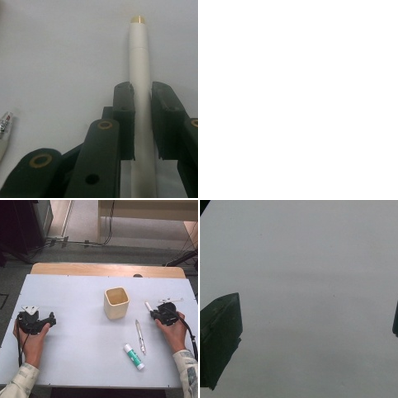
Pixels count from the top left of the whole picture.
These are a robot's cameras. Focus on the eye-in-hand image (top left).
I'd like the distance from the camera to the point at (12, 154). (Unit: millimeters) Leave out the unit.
114
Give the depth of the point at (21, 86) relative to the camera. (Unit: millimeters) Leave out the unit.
130
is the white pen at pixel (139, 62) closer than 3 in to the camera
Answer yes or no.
no
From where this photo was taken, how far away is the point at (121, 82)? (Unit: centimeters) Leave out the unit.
10.8
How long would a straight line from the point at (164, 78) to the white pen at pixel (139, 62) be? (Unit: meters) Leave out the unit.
0.025
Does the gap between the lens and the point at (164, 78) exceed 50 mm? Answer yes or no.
yes
